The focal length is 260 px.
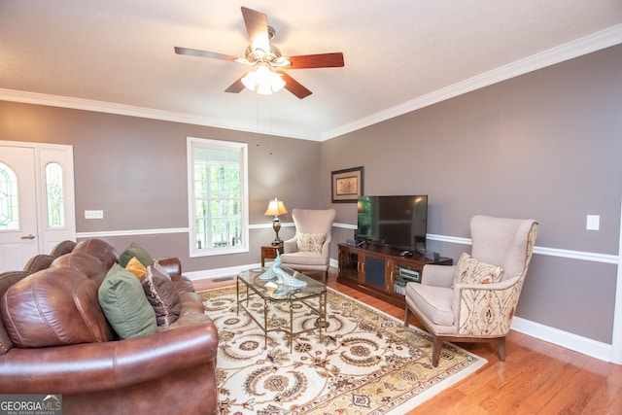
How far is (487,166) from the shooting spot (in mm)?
2865

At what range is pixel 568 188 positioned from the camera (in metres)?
2.32

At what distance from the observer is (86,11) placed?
1849 mm

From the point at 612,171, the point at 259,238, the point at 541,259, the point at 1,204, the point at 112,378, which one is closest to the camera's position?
the point at 112,378

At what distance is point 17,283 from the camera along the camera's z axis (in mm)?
1155

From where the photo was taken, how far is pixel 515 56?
2.46 m

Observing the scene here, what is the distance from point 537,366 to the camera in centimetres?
205

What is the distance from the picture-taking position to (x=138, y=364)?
115 centimetres

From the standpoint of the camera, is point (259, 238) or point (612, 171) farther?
point (259, 238)

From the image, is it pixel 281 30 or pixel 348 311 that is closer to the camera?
pixel 281 30

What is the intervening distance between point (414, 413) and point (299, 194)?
406 centimetres

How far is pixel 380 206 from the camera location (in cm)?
368

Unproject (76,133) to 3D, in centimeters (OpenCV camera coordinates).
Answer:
(-316, -99, 352)

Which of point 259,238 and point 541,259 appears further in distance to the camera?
point 259,238

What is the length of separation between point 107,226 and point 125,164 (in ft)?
3.02

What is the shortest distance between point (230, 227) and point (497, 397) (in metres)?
4.14

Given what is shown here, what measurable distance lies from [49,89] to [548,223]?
18.6 ft

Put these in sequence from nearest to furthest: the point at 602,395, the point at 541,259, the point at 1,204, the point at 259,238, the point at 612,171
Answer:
the point at 602,395 → the point at 612,171 → the point at 541,259 → the point at 1,204 → the point at 259,238

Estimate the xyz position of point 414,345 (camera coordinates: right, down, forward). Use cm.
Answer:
(92, 122, 232)

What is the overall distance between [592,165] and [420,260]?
5.44 ft

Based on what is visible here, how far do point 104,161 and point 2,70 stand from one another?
50.1 inches

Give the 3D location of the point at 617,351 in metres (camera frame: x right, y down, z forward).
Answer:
(2.41, 1.13, 2.06)

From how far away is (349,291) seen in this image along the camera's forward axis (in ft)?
12.3
